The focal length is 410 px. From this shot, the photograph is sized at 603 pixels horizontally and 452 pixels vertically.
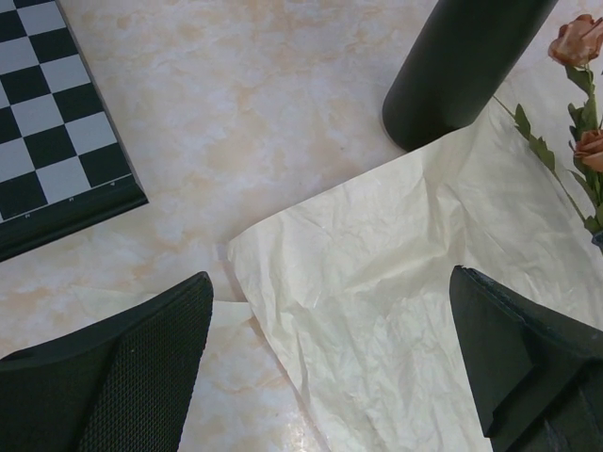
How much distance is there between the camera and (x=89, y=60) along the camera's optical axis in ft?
1.503

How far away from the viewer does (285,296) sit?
37.5cm

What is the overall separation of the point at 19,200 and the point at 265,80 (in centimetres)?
26.6

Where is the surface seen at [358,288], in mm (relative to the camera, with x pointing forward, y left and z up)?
(400, -57, -62)

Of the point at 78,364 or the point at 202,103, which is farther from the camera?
the point at 202,103

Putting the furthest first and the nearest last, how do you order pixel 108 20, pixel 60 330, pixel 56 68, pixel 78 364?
pixel 108 20 > pixel 56 68 > pixel 60 330 > pixel 78 364

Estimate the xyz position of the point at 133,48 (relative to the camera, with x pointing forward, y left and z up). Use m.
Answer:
(0.468, 0.186, 0.198)

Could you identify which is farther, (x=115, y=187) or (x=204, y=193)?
(x=204, y=193)

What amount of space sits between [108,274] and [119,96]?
0.192 meters

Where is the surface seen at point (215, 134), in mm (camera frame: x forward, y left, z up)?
(442, 91, 98)

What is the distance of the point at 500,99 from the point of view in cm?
48.3

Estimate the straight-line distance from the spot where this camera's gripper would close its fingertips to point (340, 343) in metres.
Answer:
0.247

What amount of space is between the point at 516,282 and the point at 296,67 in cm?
34.4

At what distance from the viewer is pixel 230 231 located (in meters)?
0.409

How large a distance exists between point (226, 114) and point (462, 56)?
24.9cm

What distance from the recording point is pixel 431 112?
383 millimetres

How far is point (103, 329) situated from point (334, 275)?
30.5 centimetres

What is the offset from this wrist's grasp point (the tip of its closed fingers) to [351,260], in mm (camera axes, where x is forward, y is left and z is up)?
(243, -36, -14)

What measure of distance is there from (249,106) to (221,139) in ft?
0.167

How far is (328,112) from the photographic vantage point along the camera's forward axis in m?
0.462

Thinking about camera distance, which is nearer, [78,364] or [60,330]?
[78,364]

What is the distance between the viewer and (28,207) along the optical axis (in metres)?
0.363

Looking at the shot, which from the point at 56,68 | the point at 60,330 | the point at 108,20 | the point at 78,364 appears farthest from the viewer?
the point at 108,20

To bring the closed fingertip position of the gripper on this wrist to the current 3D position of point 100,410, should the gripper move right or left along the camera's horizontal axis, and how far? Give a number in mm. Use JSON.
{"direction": "left", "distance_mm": 51}

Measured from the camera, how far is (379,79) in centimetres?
48.3

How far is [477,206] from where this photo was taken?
17.18 inches

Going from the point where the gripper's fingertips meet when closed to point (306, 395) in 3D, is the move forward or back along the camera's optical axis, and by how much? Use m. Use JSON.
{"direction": "forward", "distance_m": 0.211}
